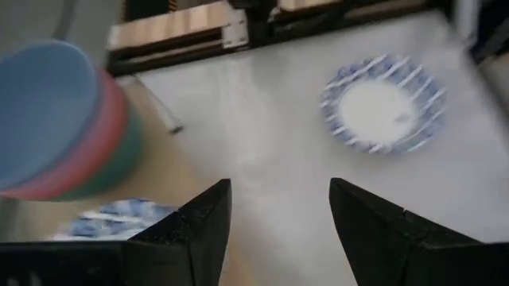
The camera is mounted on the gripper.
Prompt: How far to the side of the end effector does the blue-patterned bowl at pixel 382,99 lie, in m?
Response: 0.217 m to the right

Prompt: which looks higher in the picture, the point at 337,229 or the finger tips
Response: the finger tips

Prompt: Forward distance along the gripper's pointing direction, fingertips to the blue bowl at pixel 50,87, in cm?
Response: 19.7 cm

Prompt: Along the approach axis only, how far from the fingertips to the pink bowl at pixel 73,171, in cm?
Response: 10.9 cm

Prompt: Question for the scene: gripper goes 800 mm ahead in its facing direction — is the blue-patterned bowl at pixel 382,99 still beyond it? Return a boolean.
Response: false

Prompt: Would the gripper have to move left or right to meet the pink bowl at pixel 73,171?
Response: left

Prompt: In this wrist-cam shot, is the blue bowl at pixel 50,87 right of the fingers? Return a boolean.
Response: false

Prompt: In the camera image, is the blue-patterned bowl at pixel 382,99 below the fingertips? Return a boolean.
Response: false

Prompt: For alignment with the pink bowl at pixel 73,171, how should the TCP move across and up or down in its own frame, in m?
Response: 0.174 m to the left, 0.044 m down

